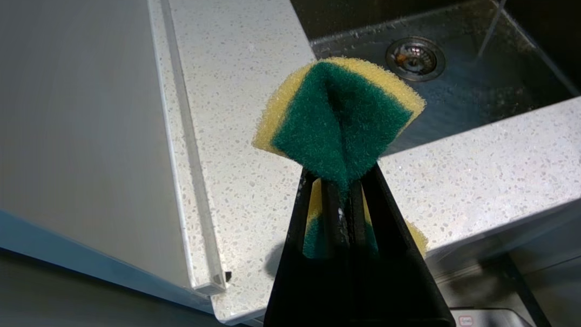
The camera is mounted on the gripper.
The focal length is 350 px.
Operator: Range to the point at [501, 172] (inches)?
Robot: 12.6
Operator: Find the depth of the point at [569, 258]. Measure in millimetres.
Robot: 739
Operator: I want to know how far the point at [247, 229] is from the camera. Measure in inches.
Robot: 12.5
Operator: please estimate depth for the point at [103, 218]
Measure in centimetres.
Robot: 16.9
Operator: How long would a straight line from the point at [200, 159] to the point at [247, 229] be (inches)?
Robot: 3.3
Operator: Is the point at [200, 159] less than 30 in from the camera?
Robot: yes
